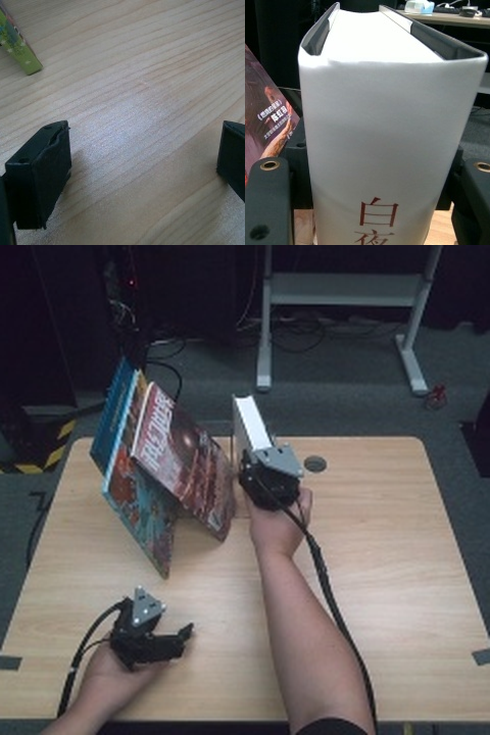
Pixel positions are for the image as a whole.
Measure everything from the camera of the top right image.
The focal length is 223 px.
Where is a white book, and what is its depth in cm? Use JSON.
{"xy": [385, 127], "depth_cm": 5.5}
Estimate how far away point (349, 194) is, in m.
0.07
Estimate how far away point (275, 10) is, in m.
1.22
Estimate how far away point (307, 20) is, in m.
1.64
